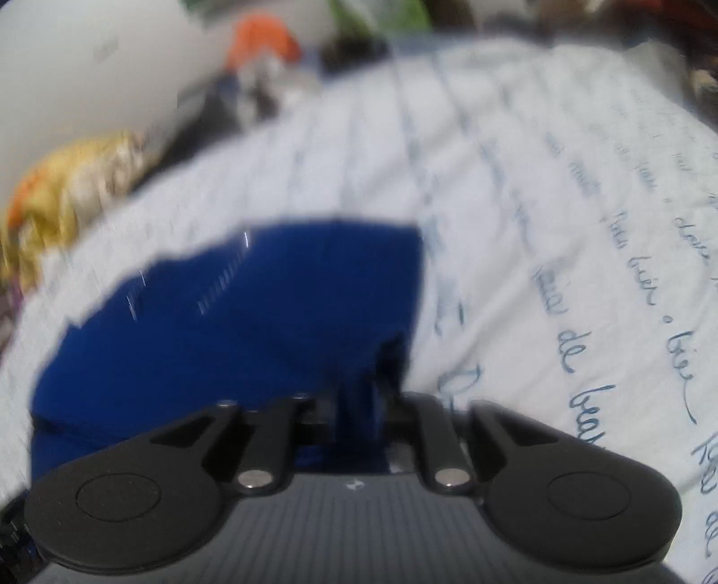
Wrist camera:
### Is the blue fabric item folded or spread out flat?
It is folded into a compact bundle.

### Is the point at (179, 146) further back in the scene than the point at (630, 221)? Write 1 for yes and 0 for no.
1

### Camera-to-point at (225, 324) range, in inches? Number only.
8.5

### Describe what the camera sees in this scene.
A blue piece of fabric lies on a white sheet, with the dark gripper fingers at the bottom of the view. Several colourful, blurry items are piled along the far edge, near a pale wall.

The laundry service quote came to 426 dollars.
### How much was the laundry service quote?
426 dollars

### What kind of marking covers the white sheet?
It is printed with lines of dark, cursive handwriting.

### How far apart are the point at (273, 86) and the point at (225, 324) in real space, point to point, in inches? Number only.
23.7

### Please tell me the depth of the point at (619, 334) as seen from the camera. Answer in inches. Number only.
5.1

